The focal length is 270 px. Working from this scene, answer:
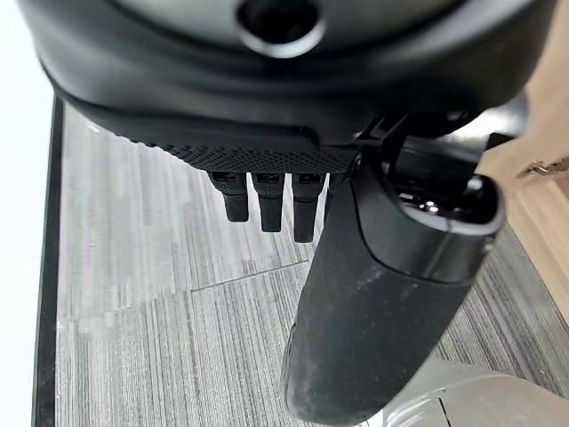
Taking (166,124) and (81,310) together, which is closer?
(166,124)

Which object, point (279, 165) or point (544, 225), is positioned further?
point (544, 225)

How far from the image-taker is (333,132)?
61mm

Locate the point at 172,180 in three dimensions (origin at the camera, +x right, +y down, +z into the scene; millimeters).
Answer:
(-393, -138, 850)

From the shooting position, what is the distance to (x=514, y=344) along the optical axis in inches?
23.40

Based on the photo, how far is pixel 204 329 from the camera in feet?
2.186

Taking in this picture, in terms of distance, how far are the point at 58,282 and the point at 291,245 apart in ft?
2.043

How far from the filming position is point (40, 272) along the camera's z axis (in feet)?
2.284

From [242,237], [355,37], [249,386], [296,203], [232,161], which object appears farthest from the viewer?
[242,237]

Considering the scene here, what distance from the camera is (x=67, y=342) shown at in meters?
0.679

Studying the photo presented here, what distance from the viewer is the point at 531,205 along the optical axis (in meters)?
0.642

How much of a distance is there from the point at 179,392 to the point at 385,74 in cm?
76.0

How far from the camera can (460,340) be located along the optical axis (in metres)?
0.608

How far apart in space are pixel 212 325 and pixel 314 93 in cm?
70.8

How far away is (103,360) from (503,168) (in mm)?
1034

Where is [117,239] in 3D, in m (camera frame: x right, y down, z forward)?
(-0.517, 0.045, 0.782)

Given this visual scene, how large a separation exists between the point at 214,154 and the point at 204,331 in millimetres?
682

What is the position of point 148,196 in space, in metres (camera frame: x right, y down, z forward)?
(-0.458, -0.086, 0.832)

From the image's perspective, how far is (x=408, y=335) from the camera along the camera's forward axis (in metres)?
0.062

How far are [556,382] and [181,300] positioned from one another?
2.831 feet

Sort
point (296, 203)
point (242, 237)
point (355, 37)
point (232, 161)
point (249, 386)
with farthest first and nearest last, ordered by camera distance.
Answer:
point (242, 237) → point (249, 386) → point (296, 203) → point (232, 161) → point (355, 37)

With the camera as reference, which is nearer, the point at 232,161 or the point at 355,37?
the point at 355,37

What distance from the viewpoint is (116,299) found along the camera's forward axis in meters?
0.714
